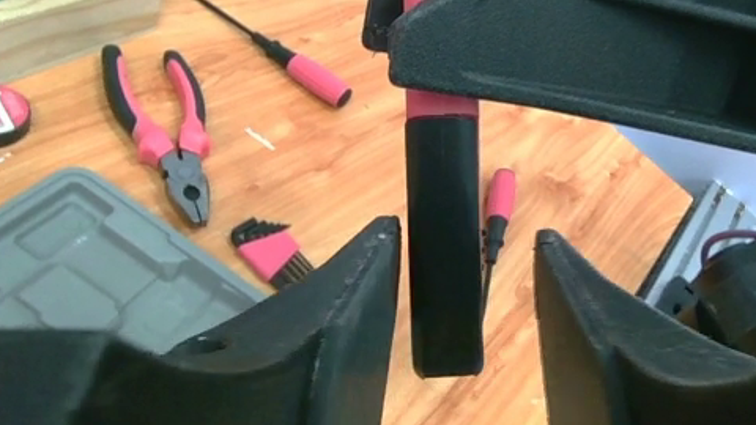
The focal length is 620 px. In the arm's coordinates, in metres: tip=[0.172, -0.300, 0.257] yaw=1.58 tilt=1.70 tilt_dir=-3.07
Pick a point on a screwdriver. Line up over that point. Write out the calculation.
Screwdriver: at (303, 70)
Spot straight below the gripper: (464, 239)
Offset right in the picture ≈ -0.052 m
Offset up in the picture ≈ 0.325 m
Picture right, in the arm's axes = (cos(yaw), sin(yaw)) = (cos(1.58), sin(1.58)) = (-0.009, 1.000)
Picture up, in the arm's axes = (-sin(yaw), cos(yaw)) = (-1.000, -0.009)
Move = offset right · picture right + offset up · picture up = -0.052 · (-0.009, 1.000) + 0.325 · (-1.000, -0.009) = (-0.325, -0.055) m
New position = tip + move = (0.172, -0.300) + (-0.325, -0.055) = (-0.153, -0.355) m
Length of the move = √((-0.325)² + (-0.055)²) = 0.330 m
Lined up already (within 0.02 m)? 0.330 ≥ 0.02, so no
